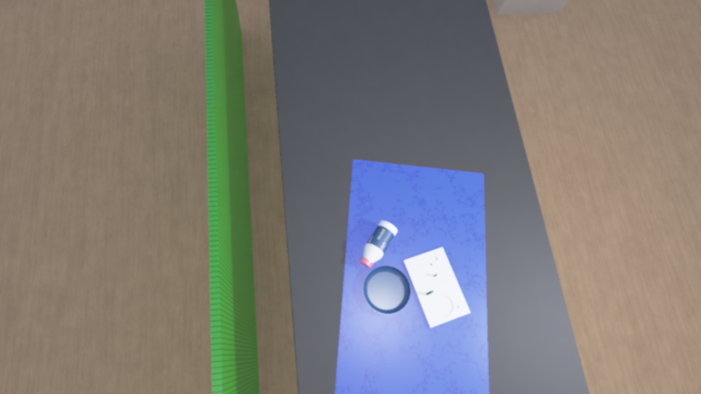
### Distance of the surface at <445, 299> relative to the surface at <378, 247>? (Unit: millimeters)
214 millimeters

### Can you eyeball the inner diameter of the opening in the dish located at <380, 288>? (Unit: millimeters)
116 millimeters

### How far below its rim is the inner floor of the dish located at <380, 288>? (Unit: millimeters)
16 millimeters

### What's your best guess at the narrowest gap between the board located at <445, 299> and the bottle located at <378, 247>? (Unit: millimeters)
53 millimeters

